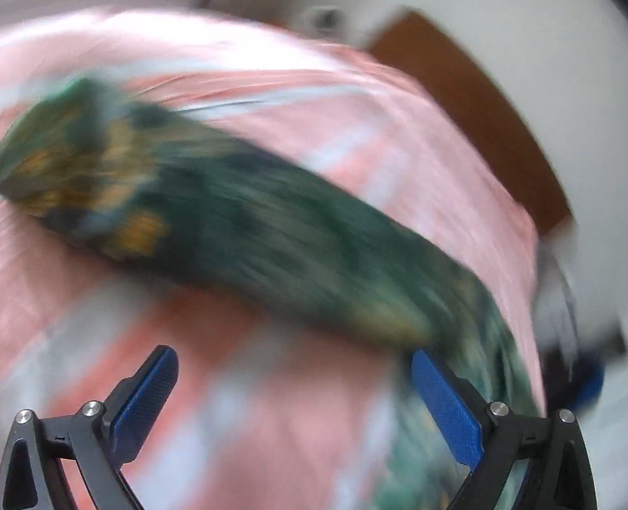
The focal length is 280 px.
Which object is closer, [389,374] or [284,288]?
[284,288]

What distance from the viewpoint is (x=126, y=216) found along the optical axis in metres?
0.104

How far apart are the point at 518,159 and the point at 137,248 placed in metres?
1.846

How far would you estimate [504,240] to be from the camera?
3.951 ft

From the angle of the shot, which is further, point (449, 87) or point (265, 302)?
point (449, 87)

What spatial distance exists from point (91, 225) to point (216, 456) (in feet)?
0.413

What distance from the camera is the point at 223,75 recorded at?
261 millimetres

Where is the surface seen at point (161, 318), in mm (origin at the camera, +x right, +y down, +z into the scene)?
(-78, 32, 124)

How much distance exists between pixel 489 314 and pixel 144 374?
47.2 centimetres

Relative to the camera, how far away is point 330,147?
0.340 m

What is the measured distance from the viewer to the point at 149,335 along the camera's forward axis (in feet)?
0.377

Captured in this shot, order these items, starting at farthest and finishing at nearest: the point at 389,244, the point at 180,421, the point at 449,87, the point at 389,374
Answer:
1. the point at 449,87
2. the point at 389,244
3. the point at 389,374
4. the point at 180,421

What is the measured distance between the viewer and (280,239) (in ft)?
0.523

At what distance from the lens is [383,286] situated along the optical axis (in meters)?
0.209

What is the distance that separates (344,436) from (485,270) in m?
0.658

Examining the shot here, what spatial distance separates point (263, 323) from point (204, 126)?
0.145m

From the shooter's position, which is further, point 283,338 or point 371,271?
point 371,271

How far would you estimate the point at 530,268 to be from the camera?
1.300m

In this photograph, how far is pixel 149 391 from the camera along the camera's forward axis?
2.84 inches

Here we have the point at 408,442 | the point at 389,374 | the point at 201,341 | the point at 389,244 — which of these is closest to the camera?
the point at 201,341

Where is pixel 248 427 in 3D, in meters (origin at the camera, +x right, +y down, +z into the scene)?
(-0.033, 0.091, 0.123)

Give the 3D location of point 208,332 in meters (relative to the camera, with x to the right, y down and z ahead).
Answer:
(-0.057, 0.042, 0.139)

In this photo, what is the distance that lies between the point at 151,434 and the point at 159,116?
0.187 metres
